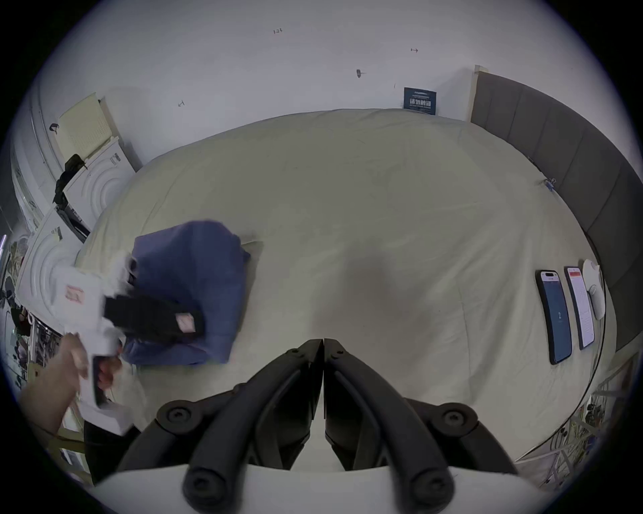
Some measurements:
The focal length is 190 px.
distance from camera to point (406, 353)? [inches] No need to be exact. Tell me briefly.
Measured from the camera, point (406, 353) is 6 in away.

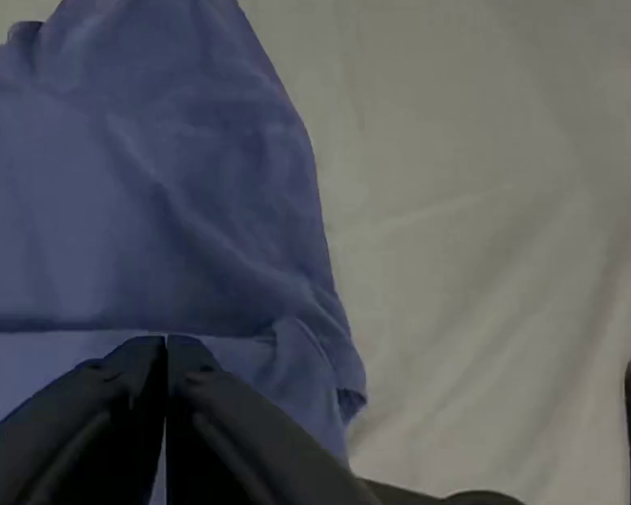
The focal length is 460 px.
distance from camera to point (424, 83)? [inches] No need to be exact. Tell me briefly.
Measured from the camera, point (424, 83) is 13 in away.

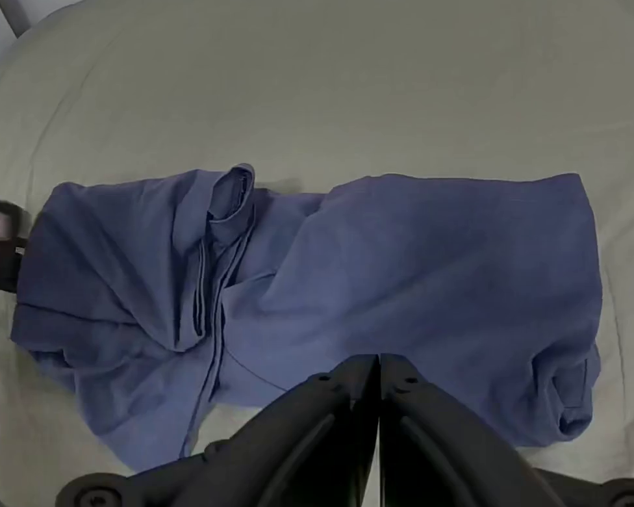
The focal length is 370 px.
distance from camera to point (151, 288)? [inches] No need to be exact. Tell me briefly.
Measured from the camera, point (151, 288) is 9 in away.

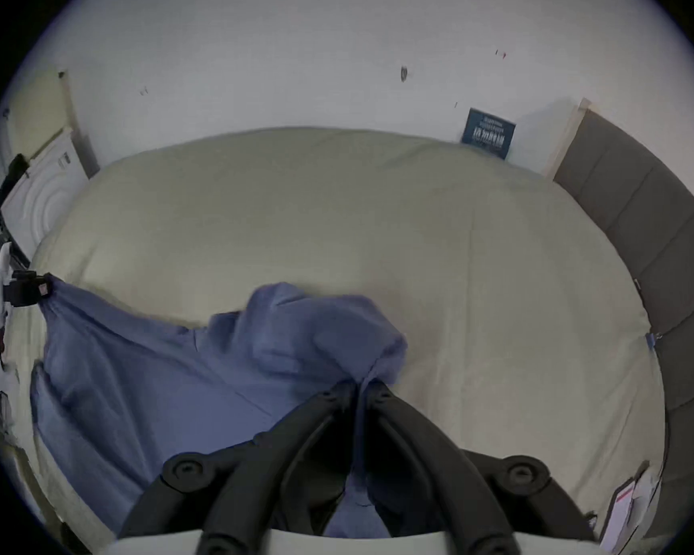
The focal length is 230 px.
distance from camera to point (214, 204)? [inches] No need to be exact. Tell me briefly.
Measured from the camera, point (214, 204) is 13 in away.

